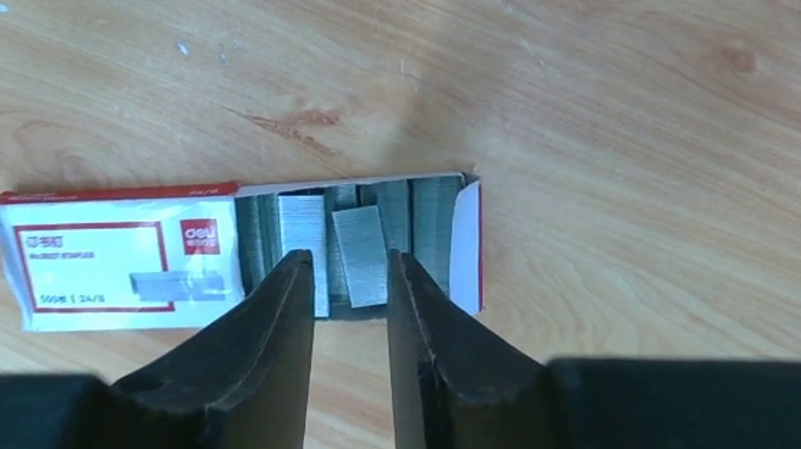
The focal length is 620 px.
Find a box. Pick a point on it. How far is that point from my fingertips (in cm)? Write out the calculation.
Where the fingertips would meet: at (324, 267), depth ≈ 14.9 cm
Box: at (128, 259), depth ≈ 16.7 cm
Forward = object depth − fingertip depth = 16.7 − 14.9 = 1.8 cm
Right of the fingertips ≈ -5.4 cm
Down from the fingertips ≈ 0.0 cm
Total distance = √(forward² + right² + down²) = √(1.8² + (-5.4)² + 0.0²) = 5.7 cm
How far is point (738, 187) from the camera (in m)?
0.16
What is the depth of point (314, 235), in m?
0.17
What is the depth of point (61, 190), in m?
0.17
